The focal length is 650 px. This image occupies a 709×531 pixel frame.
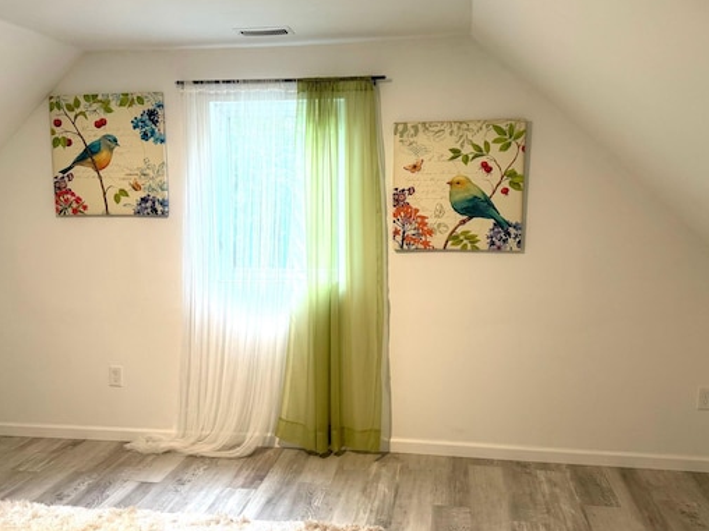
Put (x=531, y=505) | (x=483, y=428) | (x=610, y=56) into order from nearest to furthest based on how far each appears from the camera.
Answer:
(x=610, y=56) < (x=531, y=505) < (x=483, y=428)

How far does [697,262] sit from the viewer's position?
3.25 meters

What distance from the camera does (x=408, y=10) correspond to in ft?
9.37

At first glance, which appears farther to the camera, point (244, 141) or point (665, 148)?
point (244, 141)

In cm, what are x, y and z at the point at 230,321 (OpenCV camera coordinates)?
(-69, 31, 358)

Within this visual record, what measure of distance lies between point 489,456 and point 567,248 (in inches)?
46.7

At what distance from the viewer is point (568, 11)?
2.02 m

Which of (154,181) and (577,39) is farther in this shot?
(154,181)

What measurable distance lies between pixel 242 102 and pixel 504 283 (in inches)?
67.2

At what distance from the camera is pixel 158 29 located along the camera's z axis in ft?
10.4

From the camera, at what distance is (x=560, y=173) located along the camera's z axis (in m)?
3.31

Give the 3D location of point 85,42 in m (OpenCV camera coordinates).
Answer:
(-1.41, -1.17, 3.43)

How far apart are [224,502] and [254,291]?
112 centimetres

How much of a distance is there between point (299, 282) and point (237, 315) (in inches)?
16.0

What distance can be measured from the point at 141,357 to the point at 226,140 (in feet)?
4.41

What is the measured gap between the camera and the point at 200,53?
3531 mm

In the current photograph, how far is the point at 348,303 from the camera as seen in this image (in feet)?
11.3

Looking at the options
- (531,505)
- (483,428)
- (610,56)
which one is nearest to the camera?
(610,56)

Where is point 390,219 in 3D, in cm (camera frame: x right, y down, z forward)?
(19, -24, 345)

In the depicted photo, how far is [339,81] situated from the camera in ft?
11.1

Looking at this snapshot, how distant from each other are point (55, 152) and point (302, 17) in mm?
1699

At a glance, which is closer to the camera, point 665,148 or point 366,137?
point 665,148

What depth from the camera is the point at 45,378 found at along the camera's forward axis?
12.5 feet
